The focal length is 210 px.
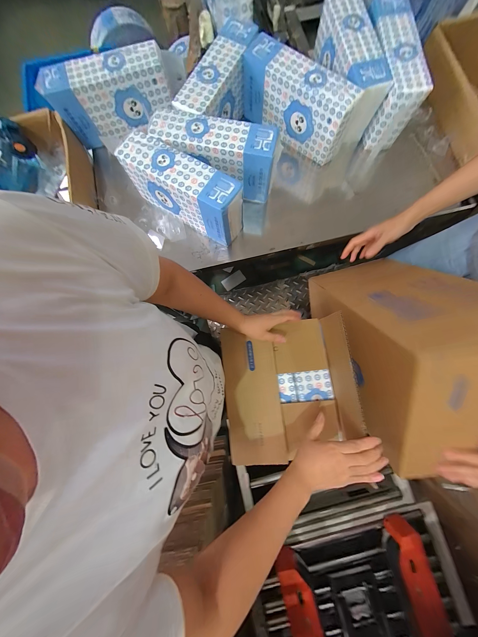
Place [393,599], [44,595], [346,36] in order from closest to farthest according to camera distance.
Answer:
1. [44,595]
2. [346,36]
3. [393,599]

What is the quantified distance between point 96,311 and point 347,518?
3.432ft

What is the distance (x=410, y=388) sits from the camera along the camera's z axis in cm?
36.1

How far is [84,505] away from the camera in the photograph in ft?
0.537

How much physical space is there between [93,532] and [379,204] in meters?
1.083

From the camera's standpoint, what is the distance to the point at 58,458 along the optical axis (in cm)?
15.3

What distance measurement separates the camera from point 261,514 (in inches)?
13.69

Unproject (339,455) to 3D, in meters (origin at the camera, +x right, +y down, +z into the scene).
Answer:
(0.184, 0.249, 0.387)

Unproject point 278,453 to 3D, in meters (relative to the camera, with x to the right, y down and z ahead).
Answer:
(0.090, 0.308, 0.488)

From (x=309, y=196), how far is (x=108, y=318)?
838 mm

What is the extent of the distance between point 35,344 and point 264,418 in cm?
47.7

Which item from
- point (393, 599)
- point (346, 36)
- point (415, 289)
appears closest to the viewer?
point (415, 289)

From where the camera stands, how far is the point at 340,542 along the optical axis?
74.2cm

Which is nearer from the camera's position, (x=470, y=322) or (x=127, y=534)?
(x=127, y=534)

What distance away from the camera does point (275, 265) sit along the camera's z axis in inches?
58.21

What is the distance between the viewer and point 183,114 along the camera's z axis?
0.512 metres

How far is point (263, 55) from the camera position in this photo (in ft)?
1.810

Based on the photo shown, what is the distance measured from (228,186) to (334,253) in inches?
41.91

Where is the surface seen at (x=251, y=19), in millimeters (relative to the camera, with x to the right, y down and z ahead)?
(37, -867, 596)

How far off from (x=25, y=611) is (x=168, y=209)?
0.692 metres

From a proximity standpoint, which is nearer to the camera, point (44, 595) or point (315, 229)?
point (44, 595)

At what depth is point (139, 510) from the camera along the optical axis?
0.190m

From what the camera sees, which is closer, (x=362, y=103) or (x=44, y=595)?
(x=44, y=595)
